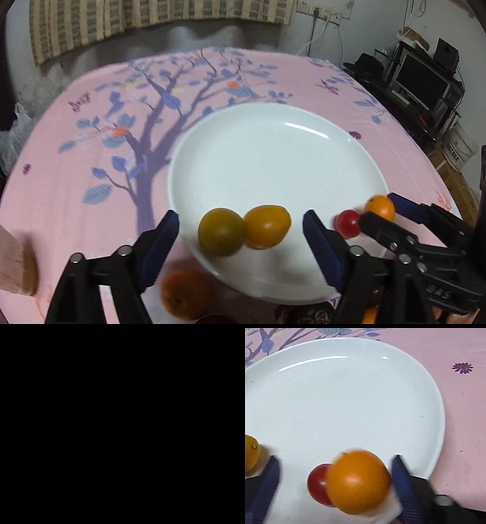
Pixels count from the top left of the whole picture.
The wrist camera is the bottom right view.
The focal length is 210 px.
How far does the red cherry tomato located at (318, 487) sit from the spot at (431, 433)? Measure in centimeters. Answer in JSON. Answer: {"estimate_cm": 9.1}
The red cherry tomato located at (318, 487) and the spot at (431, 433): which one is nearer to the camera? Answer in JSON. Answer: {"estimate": "red cherry tomato located at (318, 487)"}
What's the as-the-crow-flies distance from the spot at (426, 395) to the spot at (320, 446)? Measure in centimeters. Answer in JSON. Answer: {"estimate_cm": 10.6}
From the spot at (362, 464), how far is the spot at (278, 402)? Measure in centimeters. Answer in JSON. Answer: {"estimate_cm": 16.8}
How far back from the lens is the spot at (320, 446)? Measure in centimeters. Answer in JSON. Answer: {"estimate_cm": 19.1}
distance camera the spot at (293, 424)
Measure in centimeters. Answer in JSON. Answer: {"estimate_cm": 21.1}
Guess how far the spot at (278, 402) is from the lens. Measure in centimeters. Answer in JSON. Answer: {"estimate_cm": 23.5}
